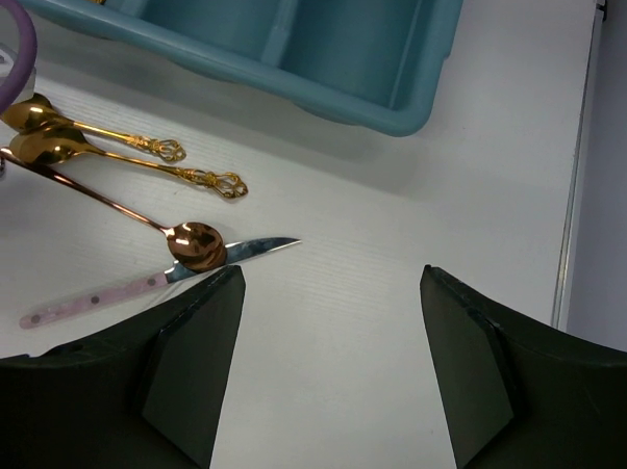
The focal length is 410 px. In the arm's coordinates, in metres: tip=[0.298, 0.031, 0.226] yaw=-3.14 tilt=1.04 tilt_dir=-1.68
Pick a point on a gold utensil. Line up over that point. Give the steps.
Gold utensil: at (35, 112)
Spot straight below the gripper: (286, 285)
Error right in the image ≈ -0.218 m
Error up in the image ≈ 0.144 m
Image right, in the arm's axes = (cos(yaw), sin(yaw)) = (cos(-3.14), sin(-3.14)) = (-1.000, -0.002)
Image up, in the arm's axes = (-sin(yaw), cos(yaw)) = (0.002, -1.000)
Move = error right × image right + error up × image up = -0.218 × (-1.000, -0.002) + 0.144 × (0.002, -1.000) = (0.218, -0.144) m
New position = tip + move = (0.298, 0.031) + (0.218, -0.144) = (0.516, -0.113) m
Length of the move = √(0.218² + (-0.144)²) = 0.261 m
Lined up to begin with (within 0.02 m)? 0.261 ≥ 0.02, so no
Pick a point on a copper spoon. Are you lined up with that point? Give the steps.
Copper spoon: at (195, 244)
Spot straight below the gripper: (286, 285)
Error right in the image ≈ -0.079 m
Error up in the image ≈ 0.033 m
Image right, in the arm's axes = (cos(yaw), sin(yaw)) = (cos(-3.14), sin(-3.14)) = (-1.000, -0.002)
Image up, in the arm's axes = (-sin(yaw), cos(yaw)) = (0.002, -1.000)
Move = error right × image right + error up × image up = -0.079 × (-1.000, -0.002) + 0.033 × (0.002, -1.000) = (0.079, -0.033) m
New position = tip + move = (0.298, 0.031) + (0.079, -0.033) = (0.377, -0.002) m
Length of the move = √(0.079² + (-0.033)²) = 0.086 m
Lined up (within 0.02 m)? 0.086 ≥ 0.02, so no
